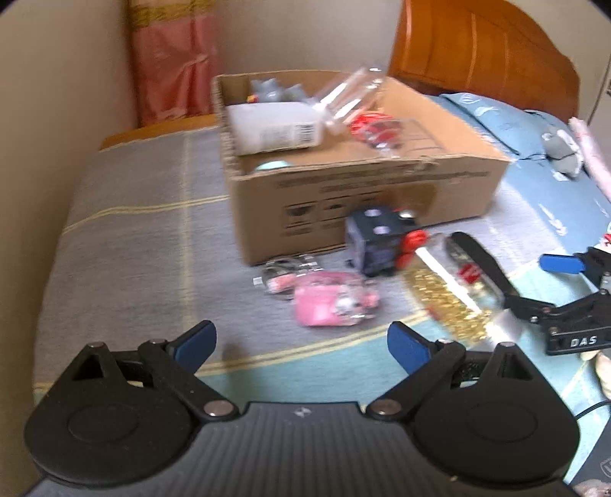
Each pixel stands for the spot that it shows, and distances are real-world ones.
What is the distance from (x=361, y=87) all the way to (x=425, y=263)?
0.223 metres

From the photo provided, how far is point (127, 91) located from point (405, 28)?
0.949 m

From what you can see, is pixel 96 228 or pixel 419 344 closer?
pixel 419 344

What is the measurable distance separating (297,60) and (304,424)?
3.841 ft

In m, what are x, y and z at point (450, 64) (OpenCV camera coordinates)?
(0.599, -0.778, 0.845)

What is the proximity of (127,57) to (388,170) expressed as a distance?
764mm

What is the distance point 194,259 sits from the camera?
199 millimetres

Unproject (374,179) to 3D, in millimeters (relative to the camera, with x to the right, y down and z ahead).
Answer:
(45, -49, 172)

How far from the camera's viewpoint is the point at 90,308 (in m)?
0.158

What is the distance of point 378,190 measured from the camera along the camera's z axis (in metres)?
0.181

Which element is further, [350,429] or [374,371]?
[374,371]

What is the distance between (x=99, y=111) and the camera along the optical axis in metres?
0.396

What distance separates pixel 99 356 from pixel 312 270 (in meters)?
0.148

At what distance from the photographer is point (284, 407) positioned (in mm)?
59

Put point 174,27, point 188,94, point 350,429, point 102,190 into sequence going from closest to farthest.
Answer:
1. point 350,429
2. point 102,190
3. point 174,27
4. point 188,94

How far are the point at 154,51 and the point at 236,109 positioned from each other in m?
0.558

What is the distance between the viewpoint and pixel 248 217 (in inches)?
6.38

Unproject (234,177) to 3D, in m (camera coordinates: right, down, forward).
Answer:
(-0.035, -0.041, 0.141)

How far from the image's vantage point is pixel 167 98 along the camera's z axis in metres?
0.618

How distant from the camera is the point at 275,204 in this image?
161 mm

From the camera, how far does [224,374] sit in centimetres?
15.1

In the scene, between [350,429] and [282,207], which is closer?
[350,429]

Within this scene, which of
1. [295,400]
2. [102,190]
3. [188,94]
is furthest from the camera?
[188,94]
